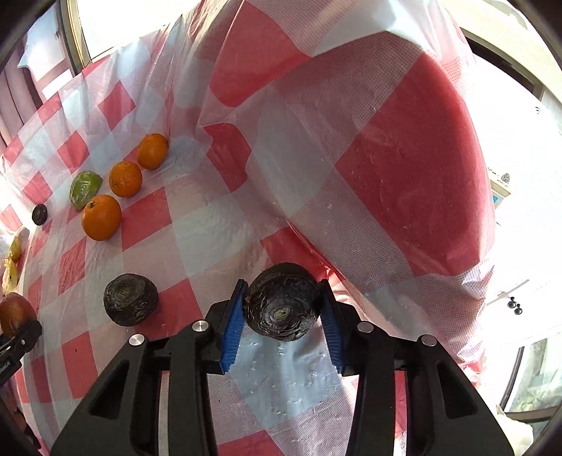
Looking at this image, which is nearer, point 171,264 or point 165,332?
point 165,332

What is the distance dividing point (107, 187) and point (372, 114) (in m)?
0.298

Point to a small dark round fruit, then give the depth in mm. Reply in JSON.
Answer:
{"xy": [283, 302], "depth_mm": 97}

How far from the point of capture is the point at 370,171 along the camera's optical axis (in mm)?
67

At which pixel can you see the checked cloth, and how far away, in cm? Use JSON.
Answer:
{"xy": [386, 158], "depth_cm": 5.9}

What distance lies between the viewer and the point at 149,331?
4.62 inches

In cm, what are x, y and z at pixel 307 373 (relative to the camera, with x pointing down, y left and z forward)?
(7.8, -1.4, 10.2)

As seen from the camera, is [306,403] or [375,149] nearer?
[375,149]

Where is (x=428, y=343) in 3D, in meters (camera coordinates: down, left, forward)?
(0.042, -0.056, 0.061)

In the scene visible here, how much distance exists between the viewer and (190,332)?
2.82 inches

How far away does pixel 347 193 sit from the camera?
3.32 inches

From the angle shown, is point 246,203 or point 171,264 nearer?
point 171,264

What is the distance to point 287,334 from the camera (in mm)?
98

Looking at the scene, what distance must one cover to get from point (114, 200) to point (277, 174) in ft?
0.525

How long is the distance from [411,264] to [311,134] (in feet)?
0.215

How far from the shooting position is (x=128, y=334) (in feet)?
0.377

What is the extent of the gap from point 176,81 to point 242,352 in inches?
8.16

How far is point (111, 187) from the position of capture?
6.57 inches

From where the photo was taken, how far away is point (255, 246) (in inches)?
5.89
